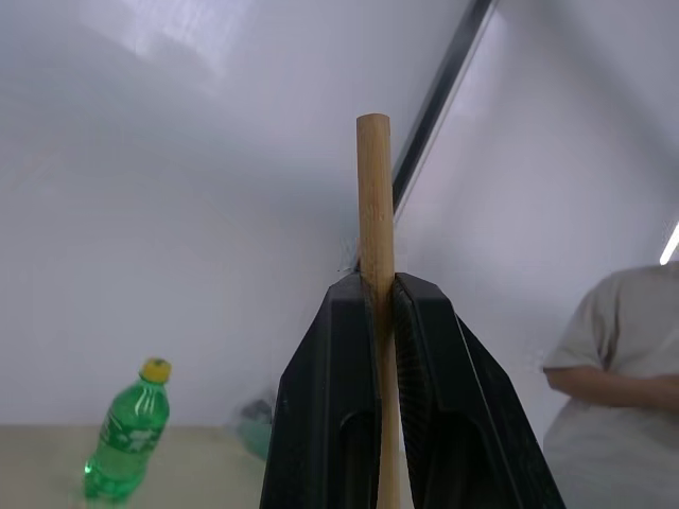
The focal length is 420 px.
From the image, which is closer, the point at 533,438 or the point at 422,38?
the point at 533,438

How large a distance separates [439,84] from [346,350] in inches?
34.48

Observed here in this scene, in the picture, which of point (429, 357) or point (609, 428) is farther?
point (609, 428)

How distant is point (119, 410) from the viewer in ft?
1.43

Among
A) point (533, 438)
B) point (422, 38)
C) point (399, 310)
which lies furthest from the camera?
point (422, 38)

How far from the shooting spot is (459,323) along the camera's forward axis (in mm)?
75

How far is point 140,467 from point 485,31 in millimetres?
925

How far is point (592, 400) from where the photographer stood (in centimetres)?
98.4

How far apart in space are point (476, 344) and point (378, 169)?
5.1 centimetres

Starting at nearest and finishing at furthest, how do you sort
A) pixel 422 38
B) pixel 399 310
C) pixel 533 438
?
pixel 533 438, pixel 399 310, pixel 422 38

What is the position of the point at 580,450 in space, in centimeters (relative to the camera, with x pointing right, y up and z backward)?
(54.5, -44.0, -95.1)

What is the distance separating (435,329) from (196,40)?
1.980 ft

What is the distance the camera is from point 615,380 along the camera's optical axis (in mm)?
962

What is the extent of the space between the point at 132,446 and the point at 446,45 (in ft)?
2.81

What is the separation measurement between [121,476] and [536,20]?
1.03 metres

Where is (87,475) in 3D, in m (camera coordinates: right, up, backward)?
(-0.271, -0.234, -0.446)

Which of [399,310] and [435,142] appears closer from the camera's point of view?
[399,310]

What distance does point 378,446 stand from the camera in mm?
61

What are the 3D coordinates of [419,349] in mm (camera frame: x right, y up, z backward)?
(13, -15, -69)

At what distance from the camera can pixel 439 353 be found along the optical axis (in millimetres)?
68

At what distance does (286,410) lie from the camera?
62 mm

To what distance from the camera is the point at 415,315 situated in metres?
0.07

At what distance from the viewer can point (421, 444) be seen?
0.213ft
